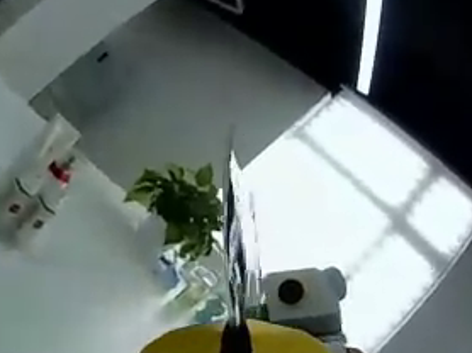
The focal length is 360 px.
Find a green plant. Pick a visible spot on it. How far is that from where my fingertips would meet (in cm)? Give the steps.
Where the fingertips would meet: pixel (224, 294), depth ~ 12.4 cm
Green plant: pixel (179, 194), depth ~ 125.4 cm
Ahead = object depth - fingertip depth = 125.4 - 12.4 = 113.0 cm
Right of the fingertips ~ -18.2 cm
Down from the fingertips ~ 8.5 cm
Distance = sqrt(ahead**2 + right**2 + down**2) = sqrt(113.0**2 + (-18.2)**2 + 8.5**2) = 114.8 cm
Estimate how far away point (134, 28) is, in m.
3.774
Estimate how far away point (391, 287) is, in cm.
229.8
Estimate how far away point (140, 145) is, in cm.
307.9
